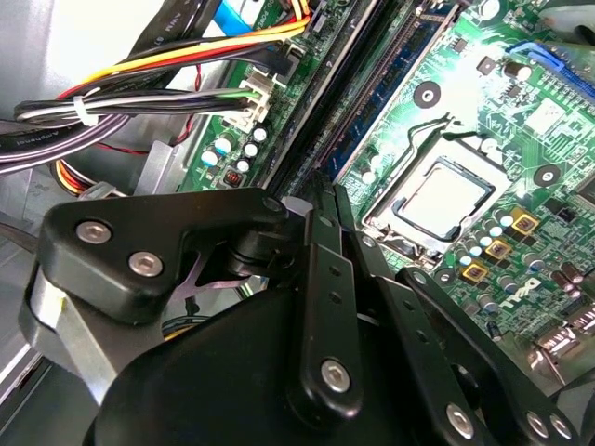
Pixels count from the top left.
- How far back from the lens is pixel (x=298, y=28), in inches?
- Approx. 4.9 in
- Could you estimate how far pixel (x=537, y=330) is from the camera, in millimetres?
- Approx. 230 mm
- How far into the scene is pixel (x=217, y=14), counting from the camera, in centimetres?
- Approx. 11.5 cm
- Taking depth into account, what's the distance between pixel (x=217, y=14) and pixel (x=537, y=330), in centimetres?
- Approx. 25.1 cm
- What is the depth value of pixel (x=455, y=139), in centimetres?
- Approx. 17.0 cm
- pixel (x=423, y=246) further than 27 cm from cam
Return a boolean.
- False
